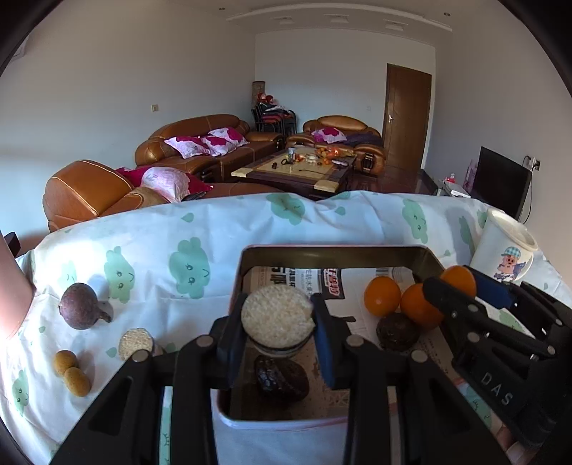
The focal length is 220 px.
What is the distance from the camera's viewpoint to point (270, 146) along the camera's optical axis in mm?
2964

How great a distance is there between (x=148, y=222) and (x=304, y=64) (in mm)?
4511

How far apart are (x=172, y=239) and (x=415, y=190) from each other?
11.462ft

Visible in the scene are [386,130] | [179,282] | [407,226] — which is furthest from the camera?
[386,130]

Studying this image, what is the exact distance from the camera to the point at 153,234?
0.682ft

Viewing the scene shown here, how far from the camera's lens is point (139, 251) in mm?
201

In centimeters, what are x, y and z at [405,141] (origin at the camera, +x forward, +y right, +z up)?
(334.2, 241.3, 197.1)

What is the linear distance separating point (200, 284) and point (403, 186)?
343.7 centimetres

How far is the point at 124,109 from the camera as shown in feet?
5.17

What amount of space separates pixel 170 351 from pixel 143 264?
0.10 meters

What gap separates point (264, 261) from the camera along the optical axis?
212mm

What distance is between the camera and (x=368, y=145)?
287.9 centimetres

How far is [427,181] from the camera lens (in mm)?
3083

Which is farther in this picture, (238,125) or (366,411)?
(238,125)

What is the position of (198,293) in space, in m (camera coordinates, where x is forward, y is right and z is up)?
(0.210, -0.083, -0.050)

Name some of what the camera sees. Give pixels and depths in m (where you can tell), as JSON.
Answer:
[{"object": "dark passion fruit", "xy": [398, 331], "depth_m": 0.143}, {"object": "pink newspaper-lined tin box", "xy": [333, 252], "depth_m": 0.206}, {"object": "purple fruit", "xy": [79, 306]}]

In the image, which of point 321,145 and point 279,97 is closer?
point 321,145

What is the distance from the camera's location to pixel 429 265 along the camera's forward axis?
19.6cm
